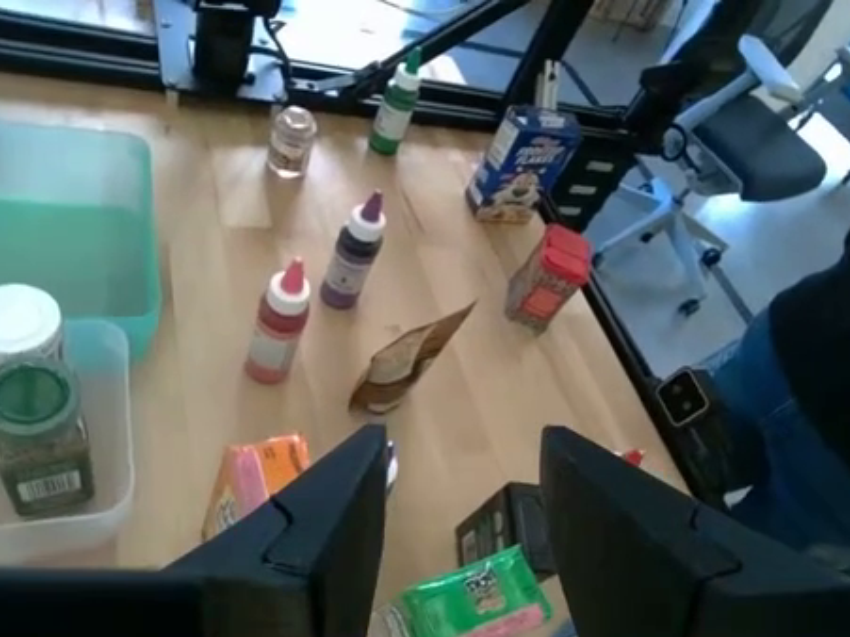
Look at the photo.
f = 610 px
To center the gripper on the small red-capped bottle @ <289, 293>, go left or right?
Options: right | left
left
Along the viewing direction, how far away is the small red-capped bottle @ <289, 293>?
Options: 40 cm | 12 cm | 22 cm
40 cm
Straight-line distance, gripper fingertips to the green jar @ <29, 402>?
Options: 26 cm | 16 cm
26 cm
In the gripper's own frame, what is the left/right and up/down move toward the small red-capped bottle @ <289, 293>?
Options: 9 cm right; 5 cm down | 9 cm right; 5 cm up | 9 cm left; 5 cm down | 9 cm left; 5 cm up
9 cm left; 5 cm down
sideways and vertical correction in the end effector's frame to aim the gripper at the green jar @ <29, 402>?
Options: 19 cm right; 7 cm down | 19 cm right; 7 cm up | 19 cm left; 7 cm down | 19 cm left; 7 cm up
19 cm left; 7 cm down
